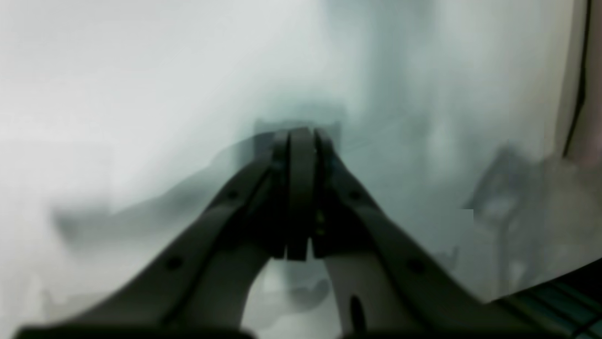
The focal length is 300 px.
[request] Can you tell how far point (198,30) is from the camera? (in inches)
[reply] about 4.2 in
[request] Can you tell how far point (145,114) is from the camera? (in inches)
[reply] about 4.2 in
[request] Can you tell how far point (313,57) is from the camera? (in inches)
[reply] about 4.7 in
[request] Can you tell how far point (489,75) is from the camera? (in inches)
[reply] about 6.0 in
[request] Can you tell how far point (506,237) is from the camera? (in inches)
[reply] about 7.6 in
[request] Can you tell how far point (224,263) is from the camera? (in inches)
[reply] about 2.9 in
